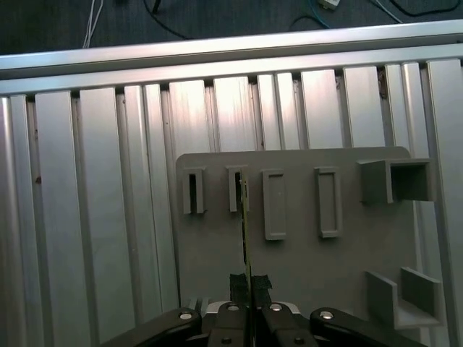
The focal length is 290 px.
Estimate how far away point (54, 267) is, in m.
0.248
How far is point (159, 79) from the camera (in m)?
0.256
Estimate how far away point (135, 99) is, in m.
0.256
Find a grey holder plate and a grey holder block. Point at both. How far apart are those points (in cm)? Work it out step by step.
Grey holder plate: at (319, 238), depth ≈ 24.7 cm
Grey holder block: at (418, 309), depth ≈ 22.6 cm
Gap in the image plane ≈ 9.0 cm
Depth gap = 24.7 − 22.6 = 2.1 cm
Straight-line distance = √(gap in the image plane² + depth gap²) = √(9.0² + 2.1²) = 9.2 cm
